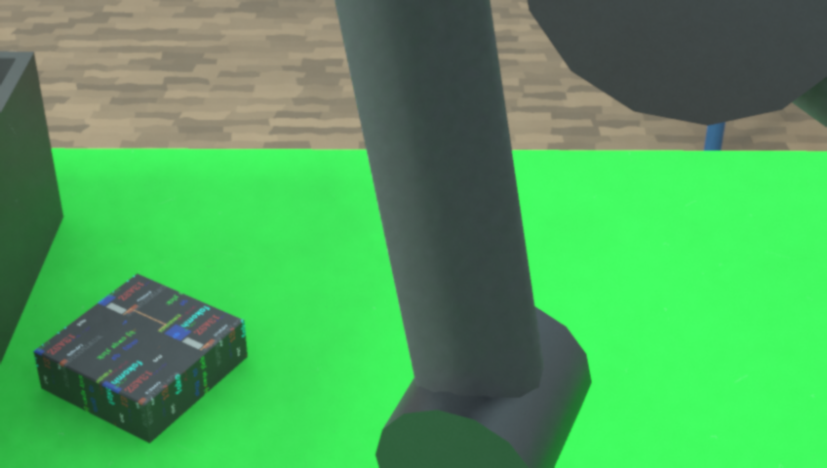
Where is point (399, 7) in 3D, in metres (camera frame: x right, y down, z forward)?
(-0.004, -0.063, 0.377)

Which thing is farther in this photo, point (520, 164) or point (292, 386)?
point (520, 164)

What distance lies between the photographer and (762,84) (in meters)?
0.226

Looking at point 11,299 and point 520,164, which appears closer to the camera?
point 11,299

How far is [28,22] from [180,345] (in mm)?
2044

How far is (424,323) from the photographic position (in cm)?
43.8

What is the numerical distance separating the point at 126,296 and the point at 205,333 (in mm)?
58

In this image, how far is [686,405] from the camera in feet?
2.430

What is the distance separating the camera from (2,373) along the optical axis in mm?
760

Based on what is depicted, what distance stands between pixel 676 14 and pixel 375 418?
528 millimetres

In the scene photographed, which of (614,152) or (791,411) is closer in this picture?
(791,411)

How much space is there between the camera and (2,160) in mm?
761

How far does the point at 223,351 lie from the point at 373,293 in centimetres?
11.1

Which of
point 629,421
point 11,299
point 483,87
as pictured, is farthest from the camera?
point 11,299

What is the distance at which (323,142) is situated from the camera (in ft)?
7.470

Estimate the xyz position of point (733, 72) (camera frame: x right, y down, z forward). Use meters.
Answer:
(0.053, -0.027, 0.227)

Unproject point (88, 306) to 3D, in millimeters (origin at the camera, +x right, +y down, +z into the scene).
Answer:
(-192, 43, 808)

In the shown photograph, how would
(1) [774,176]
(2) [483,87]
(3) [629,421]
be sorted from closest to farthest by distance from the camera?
(2) [483,87] < (3) [629,421] < (1) [774,176]

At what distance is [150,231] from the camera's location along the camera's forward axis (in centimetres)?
87.1

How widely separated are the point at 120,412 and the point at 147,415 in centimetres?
2.0

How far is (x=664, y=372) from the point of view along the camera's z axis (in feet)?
2.499

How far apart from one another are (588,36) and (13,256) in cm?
61.0

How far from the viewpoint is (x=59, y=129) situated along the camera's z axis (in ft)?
7.580
